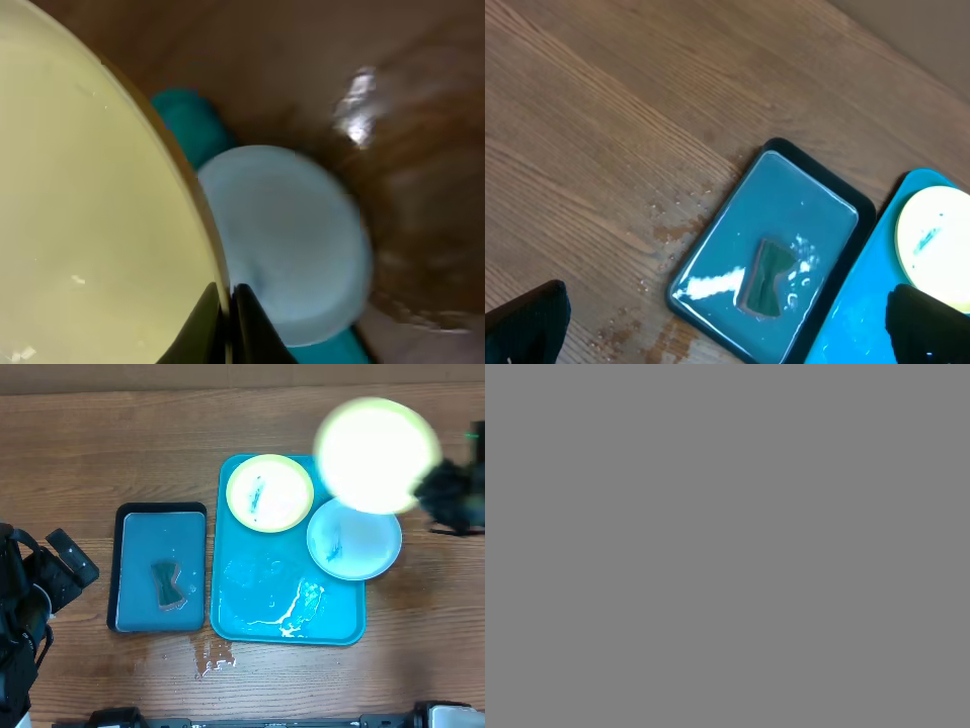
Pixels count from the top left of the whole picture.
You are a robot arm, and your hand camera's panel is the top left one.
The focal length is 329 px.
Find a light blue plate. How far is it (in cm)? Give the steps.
Location: (296, 237)
Edge pixels: (265, 146), (323, 341)
Span in pixels = √((323 − 265)² + (341 − 146)²) = 203 px
True span ≈ 19.2 cm
Distance from the camera = focal length × true span / span in pixels = 329 × 19.2 / 203 = 31.1 cm
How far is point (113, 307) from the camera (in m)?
0.110
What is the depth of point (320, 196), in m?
0.301
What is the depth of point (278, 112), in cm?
31.3
